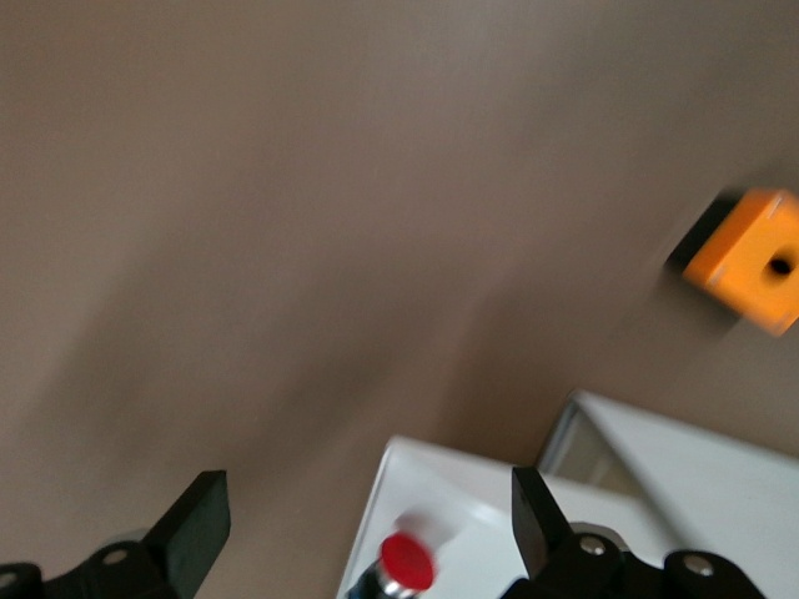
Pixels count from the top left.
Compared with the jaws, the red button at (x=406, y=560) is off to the right.
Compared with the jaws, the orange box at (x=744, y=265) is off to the right.
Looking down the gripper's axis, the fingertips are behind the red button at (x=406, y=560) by 11.6 cm.
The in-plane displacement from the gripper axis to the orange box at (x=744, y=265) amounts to 26.3 cm right and 6.4 cm up.
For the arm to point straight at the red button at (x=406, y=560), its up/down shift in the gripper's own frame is 11.2 cm down.
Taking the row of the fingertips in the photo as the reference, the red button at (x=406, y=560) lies below it.
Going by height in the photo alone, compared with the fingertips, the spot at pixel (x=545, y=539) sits lower.
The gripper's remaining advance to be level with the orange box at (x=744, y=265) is 19.3 cm.
